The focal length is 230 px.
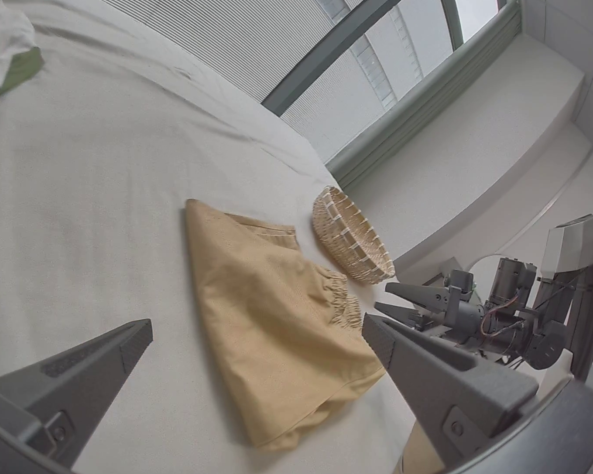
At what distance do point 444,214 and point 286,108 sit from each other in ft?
4.766

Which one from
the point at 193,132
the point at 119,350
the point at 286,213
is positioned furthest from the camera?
the point at 286,213

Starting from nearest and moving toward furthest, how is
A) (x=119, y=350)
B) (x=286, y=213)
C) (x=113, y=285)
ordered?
(x=119, y=350) → (x=113, y=285) → (x=286, y=213)

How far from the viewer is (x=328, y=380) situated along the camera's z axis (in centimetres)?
21.0

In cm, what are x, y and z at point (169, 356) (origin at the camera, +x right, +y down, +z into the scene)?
(-9.3, 9.6, 14.8)

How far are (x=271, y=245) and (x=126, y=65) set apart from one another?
0.443 metres

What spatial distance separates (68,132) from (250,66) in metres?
1.236

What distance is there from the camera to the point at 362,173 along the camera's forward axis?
192.0 centimetres

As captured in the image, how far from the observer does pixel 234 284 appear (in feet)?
0.675

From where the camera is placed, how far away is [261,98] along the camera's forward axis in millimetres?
1250

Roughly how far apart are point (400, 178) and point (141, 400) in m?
2.097

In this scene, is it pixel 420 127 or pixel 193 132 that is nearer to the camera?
pixel 193 132

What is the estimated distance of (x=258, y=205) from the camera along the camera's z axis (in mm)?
390

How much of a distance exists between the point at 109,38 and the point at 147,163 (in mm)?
408

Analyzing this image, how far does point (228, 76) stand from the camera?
1032 millimetres

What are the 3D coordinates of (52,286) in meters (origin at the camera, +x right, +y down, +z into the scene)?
(-0.161, 0.041, 0.097)

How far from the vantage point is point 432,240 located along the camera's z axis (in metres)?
1.859

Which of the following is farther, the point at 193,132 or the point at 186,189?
the point at 193,132

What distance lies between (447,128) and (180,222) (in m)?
2.222

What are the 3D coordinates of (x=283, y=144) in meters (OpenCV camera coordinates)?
(-0.043, -0.350, 0.819)

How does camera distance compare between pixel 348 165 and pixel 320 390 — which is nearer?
pixel 320 390

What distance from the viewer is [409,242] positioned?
1823 millimetres

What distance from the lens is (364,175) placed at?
6.390ft
